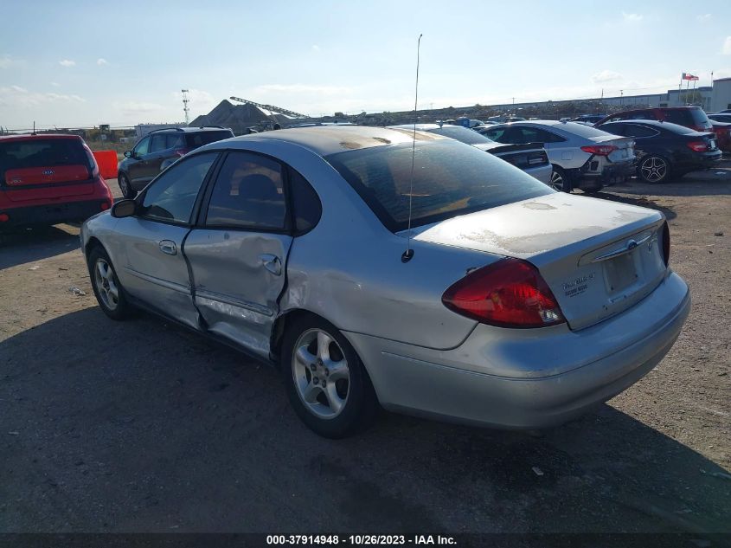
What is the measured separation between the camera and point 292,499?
114 inches

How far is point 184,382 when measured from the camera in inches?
167

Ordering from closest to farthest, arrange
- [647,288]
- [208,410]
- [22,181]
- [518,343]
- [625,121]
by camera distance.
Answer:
1. [518,343]
2. [647,288]
3. [208,410]
4. [22,181]
5. [625,121]

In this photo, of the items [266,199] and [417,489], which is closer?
[417,489]

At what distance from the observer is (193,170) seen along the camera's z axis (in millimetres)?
4398

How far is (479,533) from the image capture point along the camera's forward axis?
2600 mm

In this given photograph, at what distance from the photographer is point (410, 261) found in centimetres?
280

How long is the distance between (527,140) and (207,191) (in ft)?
30.5

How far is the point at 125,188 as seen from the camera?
1602 centimetres

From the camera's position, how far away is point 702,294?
18.2 ft

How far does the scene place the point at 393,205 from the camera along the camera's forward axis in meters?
3.19

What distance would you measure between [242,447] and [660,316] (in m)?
2.32

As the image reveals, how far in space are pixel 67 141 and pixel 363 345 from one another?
28.8 ft

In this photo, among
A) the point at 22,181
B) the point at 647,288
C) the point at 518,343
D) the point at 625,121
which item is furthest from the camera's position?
the point at 625,121

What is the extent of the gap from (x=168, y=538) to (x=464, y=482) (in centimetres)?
139

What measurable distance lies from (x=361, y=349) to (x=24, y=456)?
6.68 feet

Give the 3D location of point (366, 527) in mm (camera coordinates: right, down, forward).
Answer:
(4, 1119, 2680)

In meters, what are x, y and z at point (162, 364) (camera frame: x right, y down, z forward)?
(-1.53, 0.68, 4.56)

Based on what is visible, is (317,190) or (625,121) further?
(625,121)

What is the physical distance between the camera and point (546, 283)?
102 inches

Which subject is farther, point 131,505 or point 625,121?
point 625,121

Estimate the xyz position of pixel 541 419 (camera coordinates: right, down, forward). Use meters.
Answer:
(0.75, 0.62, 2.59)

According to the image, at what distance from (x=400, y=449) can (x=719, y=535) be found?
150cm
